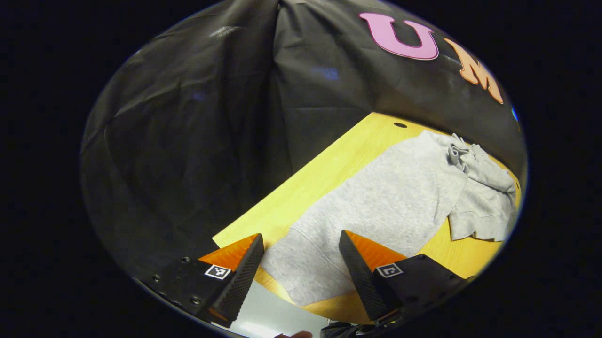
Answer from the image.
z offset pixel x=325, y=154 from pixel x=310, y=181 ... 6.3 centimeters
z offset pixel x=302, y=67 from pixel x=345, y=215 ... 33.9 centimeters
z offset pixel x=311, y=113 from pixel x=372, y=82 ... 16.7 centimeters
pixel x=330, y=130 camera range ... 65.9 centimeters
